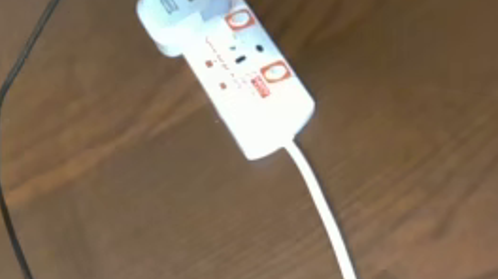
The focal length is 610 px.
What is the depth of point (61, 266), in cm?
49.4
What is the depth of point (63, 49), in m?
0.543
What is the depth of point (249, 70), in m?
0.474
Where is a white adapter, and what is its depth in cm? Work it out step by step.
Pixel: (202, 25)
Endpoints: (189, 64), (255, 17)
Size in the image = √((255 - 189)² + (64 - 17)²) = 81 px
Actual size ≈ 6.5 cm
Depth = focal length · actual size / size in the image = 610 · 6.5 / 81 = 49.0 cm
